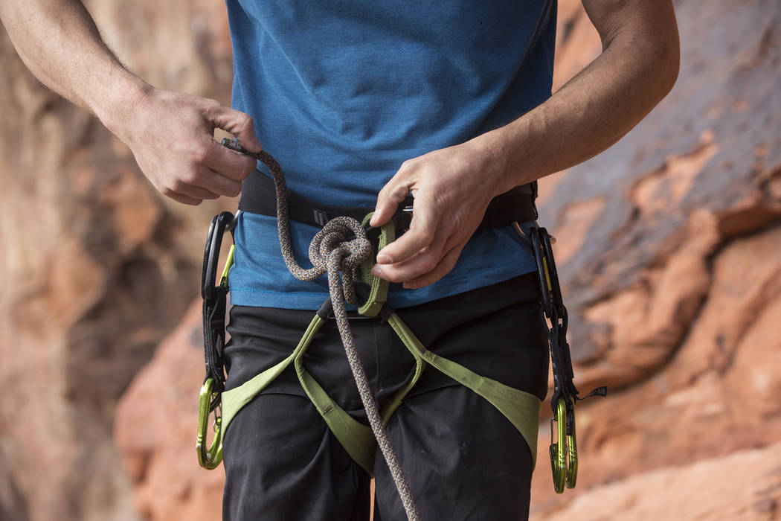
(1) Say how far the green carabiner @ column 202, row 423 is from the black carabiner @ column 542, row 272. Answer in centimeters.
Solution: 40.1 cm
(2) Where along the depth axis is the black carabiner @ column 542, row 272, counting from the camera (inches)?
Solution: About 44.5 in from the camera.
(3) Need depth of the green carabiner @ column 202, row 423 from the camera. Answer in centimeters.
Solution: I'd estimate 118.2 cm.
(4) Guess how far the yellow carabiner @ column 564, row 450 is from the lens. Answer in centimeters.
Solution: Around 115.2 cm.
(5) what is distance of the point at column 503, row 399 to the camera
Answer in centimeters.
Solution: About 107.9 cm from the camera.
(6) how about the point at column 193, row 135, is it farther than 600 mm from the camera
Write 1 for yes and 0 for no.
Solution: 1
